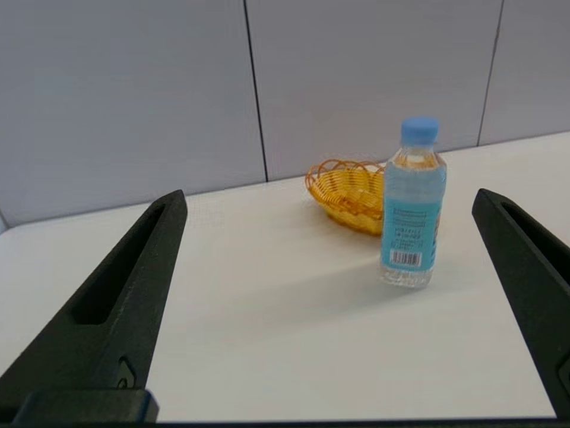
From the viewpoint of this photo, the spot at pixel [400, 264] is 15.3 inches away.
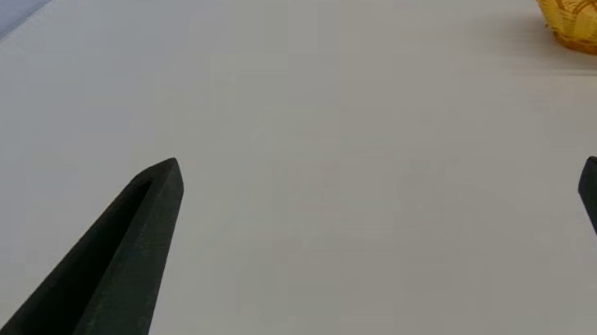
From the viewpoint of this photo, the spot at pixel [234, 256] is 10.1 inches away.
